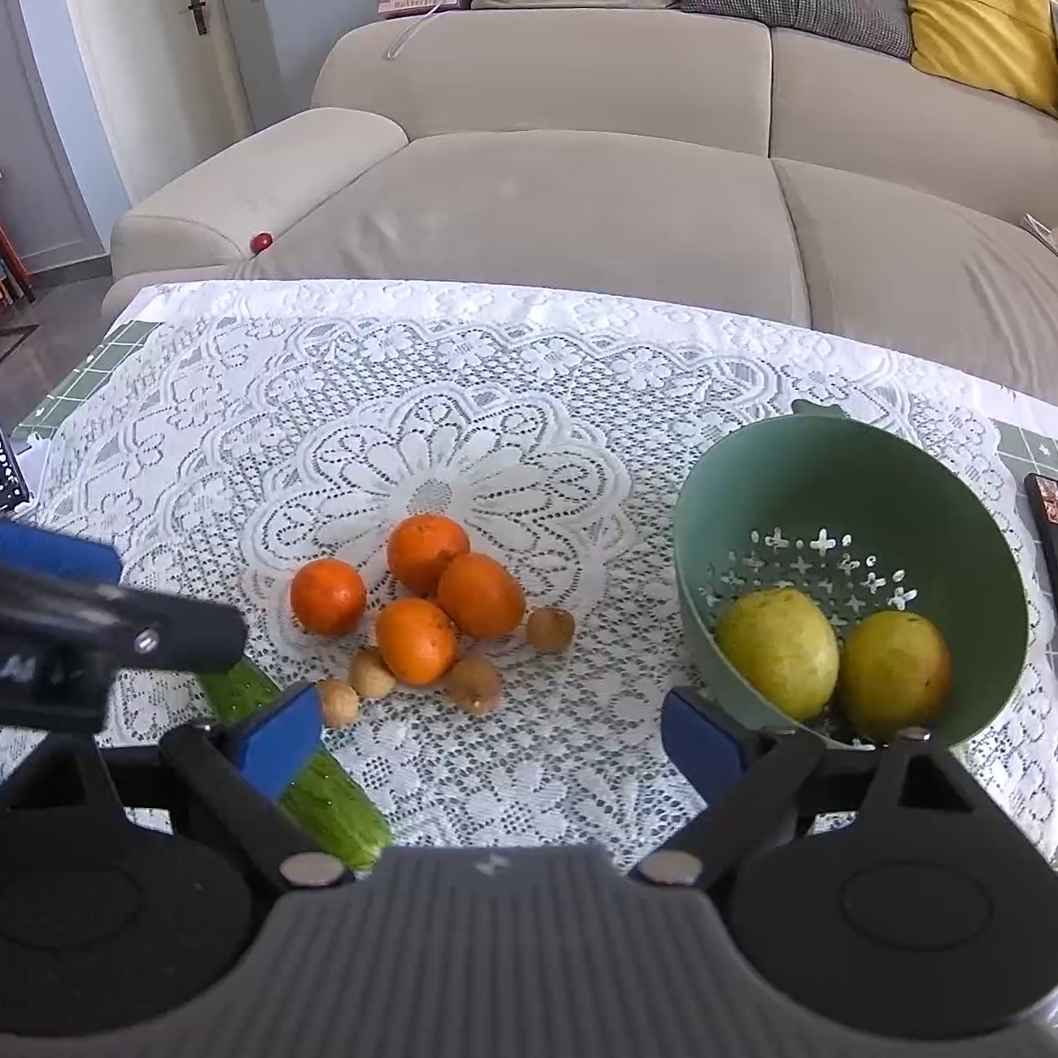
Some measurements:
If the green colander were shoved sideways into the orange at (413, 633), which side of the green colander would take the hit, right or left, as the camera sees it?
(A) left
(B) right
(A) left
If I put my fingers on the right side of the green colander, from the camera's view, are they between the green colander and the orange at (413, 633)?
(A) no
(B) yes
(A) no
